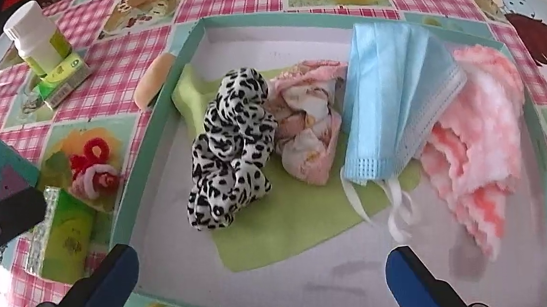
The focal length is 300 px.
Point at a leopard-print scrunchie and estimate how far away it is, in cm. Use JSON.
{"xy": [233, 149], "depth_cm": 16.7}
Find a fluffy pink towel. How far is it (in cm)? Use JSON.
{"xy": [471, 156], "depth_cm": 15.4}
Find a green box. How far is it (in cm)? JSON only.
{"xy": [61, 237], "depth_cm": 16.0}
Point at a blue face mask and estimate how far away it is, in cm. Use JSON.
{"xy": [403, 79], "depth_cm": 14.2}
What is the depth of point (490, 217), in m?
0.140
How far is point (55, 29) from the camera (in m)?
0.263
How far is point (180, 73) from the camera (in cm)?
22.4
